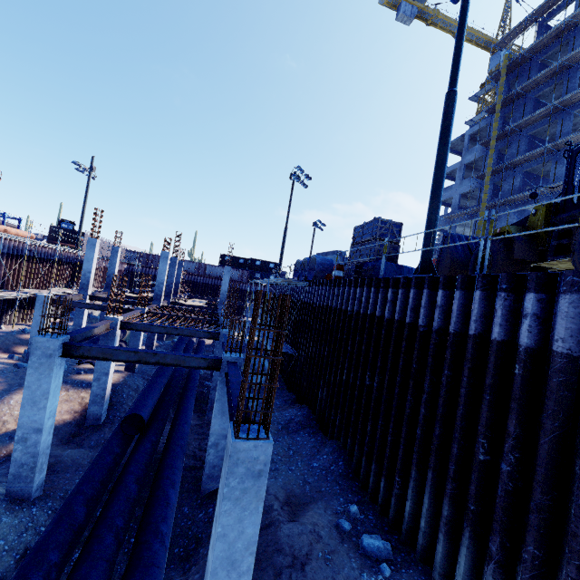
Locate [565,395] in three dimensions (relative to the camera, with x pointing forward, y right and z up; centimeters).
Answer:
(419, 399, -153)

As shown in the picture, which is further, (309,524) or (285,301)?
(309,524)

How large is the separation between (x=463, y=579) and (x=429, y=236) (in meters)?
7.57

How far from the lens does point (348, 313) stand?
11.1 metres

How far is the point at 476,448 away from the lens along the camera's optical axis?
5.29 meters

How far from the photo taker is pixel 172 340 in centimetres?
2919

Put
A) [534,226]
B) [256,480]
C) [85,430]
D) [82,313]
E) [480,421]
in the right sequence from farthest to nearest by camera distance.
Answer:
[82,313], [85,430], [534,226], [480,421], [256,480]

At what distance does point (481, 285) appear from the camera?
5.73 metres

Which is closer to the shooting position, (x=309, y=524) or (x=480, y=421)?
(x=480, y=421)

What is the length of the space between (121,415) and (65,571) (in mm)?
7407

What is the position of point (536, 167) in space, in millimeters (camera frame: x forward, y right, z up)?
(29406, 24949, 12452)

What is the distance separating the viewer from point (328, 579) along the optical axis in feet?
18.4

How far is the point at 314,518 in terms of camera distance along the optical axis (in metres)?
7.16

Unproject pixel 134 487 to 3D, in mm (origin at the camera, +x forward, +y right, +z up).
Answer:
(6836, -3664, -4646)

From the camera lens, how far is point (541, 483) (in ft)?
13.9

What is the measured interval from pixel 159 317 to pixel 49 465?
9243mm

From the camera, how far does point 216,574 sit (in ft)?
13.4

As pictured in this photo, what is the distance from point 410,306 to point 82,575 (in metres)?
8.31

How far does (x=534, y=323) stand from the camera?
186 inches

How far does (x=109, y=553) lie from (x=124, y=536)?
60 cm

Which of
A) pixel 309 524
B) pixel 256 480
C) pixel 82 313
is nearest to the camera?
pixel 256 480

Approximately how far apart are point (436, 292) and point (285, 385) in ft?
41.6

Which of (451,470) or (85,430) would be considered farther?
(85,430)
